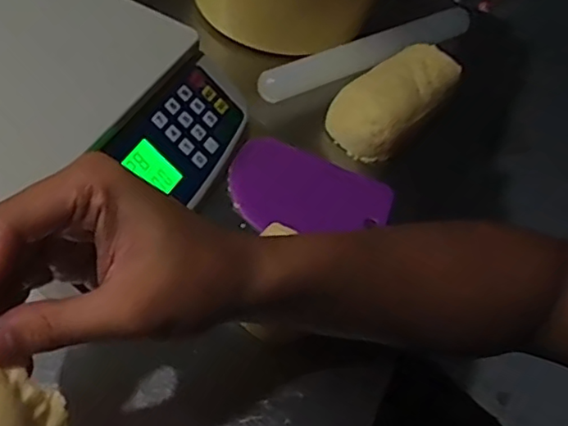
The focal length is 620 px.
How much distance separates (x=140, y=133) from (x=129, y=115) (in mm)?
14

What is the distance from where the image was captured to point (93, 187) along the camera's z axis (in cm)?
23.8

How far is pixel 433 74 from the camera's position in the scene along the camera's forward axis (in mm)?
493

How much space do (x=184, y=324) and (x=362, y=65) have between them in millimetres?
332

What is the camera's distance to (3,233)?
8.63 inches

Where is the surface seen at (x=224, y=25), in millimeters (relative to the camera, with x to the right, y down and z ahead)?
(-56, -175, 576)

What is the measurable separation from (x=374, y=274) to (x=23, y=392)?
0.178 meters

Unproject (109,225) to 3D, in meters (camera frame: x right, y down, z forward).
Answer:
(-0.069, 0.005, 0.240)

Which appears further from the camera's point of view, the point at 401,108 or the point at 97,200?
the point at 401,108

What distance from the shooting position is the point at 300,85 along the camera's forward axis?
19.55 inches

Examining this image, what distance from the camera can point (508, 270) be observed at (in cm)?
37.5

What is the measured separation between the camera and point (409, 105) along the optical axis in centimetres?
46.8

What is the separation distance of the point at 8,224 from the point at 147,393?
0.523 feet

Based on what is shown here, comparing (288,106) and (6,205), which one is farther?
(288,106)

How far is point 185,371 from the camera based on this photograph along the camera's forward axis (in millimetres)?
356

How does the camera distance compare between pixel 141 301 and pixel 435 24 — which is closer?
pixel 141 301

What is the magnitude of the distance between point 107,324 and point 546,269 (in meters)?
0.266

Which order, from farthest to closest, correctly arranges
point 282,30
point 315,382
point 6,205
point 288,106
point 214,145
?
point 282,30
point 288,106
point 214,145
point 315,382
point 6,205

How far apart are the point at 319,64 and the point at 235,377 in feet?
0.833

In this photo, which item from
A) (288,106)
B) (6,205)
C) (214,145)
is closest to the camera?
(6,205)

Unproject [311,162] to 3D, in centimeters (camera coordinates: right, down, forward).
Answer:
(2.0, -3.8, 46.6)

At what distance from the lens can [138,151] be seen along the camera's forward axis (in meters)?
0.405

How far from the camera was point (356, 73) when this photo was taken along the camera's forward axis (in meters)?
0.508
